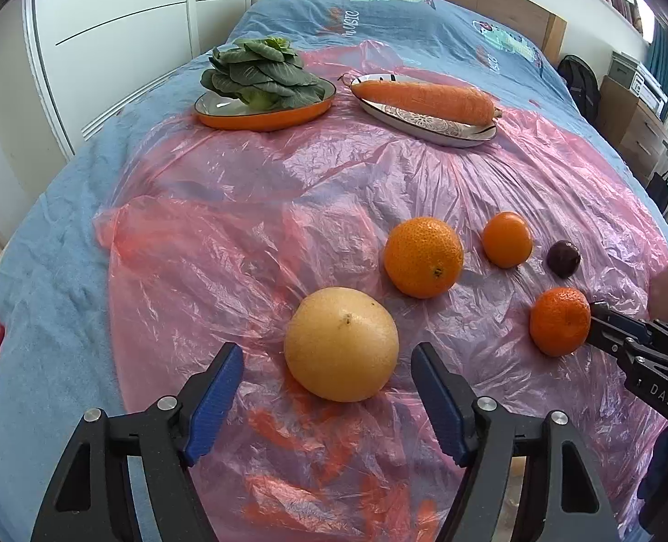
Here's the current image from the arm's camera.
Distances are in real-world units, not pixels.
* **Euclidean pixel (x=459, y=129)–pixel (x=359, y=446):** 316 mm.
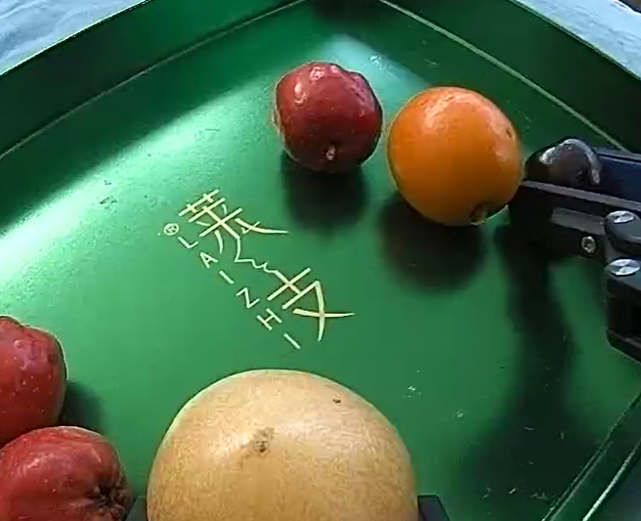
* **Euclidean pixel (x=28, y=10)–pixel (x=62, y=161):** 130 mm.
